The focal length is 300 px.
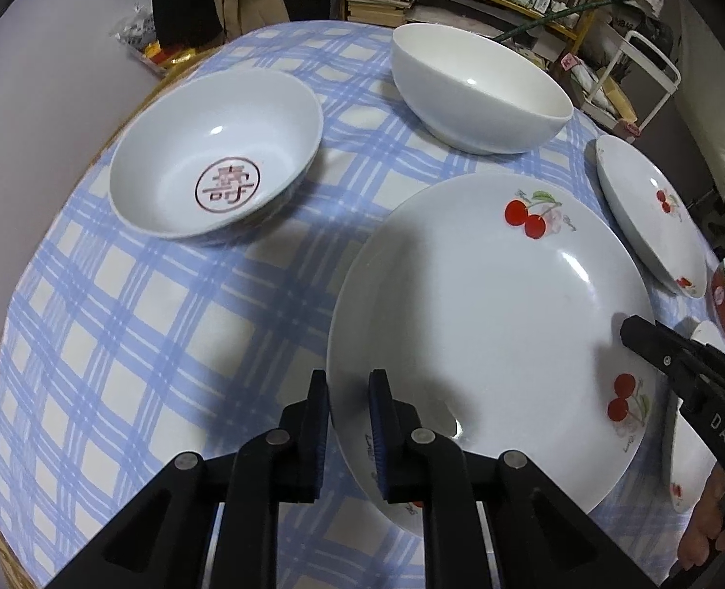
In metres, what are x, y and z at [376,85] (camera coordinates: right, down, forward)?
(0.013, -0.174, 0.206)

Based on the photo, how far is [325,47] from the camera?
226 millimetres

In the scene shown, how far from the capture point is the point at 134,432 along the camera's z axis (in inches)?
4.53

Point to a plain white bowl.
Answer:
(481,87)

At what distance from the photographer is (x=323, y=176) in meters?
0.16

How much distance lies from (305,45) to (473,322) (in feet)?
1.00

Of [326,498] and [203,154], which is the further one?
[203,154]

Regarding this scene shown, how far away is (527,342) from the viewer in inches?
5.68

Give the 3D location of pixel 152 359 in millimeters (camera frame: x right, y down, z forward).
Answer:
(-111, 34, 129)

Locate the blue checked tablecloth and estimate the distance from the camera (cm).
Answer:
(125,355), 12.8 cm

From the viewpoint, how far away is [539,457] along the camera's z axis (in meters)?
0.12

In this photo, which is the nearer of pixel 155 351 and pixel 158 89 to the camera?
pixel 155 351

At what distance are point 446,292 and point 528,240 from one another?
61 mm

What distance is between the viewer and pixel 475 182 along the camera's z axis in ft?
0.45

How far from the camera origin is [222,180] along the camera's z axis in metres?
0.16

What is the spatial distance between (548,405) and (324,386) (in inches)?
4.90

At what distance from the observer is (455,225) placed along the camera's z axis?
0.15m

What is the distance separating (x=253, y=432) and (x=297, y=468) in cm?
6.9
